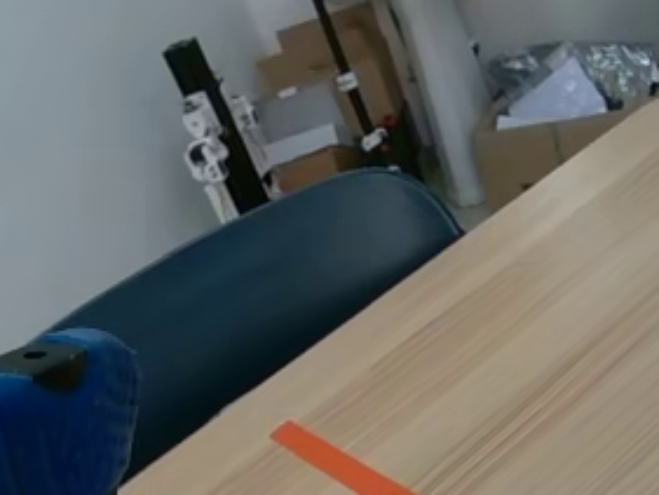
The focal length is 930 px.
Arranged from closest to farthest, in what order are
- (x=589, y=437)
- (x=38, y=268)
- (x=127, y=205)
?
(x=589, y=437) < (x=38, y=268) < (x=127, y=205)

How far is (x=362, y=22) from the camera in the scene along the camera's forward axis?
2.53 metres

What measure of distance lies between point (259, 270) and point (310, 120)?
1649mm

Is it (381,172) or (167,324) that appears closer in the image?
(167,324)

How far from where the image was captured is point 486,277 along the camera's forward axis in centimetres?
71.2

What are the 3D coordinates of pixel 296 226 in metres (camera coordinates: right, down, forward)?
(-0.027, -0.016, 0.793)

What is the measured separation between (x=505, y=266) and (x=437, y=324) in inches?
3.26

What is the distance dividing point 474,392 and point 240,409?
18.3 cm

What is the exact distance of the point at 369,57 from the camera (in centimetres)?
250.4

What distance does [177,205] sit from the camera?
1981mm

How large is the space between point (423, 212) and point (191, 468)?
30.3cm

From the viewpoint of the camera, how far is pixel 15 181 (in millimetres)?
1549

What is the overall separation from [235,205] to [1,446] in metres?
1.90

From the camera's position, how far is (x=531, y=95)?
2.38 meters

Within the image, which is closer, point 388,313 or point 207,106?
point 388,313

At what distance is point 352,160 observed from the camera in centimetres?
228.1

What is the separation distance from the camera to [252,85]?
251.5 cm

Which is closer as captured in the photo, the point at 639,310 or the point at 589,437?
the point at 589,437

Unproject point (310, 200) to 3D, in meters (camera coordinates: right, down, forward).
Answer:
(-0.015, -0.038, 0.803)

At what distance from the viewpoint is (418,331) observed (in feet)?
2.22

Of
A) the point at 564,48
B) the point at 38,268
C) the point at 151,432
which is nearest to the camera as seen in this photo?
the point at 151,432

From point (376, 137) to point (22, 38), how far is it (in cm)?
76.2

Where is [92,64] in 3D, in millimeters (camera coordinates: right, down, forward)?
(-448, -342, 1849)
